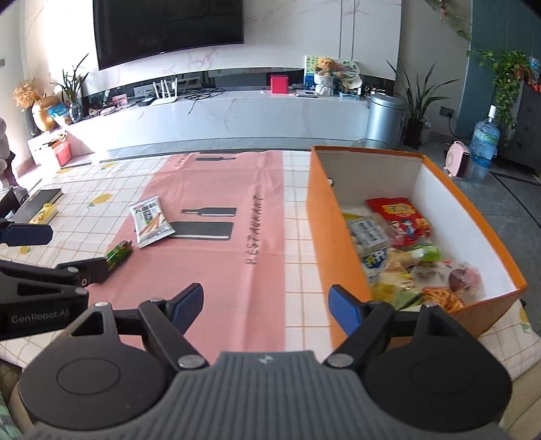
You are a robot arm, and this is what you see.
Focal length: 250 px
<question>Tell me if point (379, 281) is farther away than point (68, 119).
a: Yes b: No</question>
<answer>b</answer>
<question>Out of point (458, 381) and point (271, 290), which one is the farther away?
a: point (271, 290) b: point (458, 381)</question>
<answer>a</answer>
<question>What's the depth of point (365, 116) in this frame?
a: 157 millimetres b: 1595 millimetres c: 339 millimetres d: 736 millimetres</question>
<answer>b</answer>
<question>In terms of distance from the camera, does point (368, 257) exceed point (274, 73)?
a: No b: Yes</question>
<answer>a</answer>
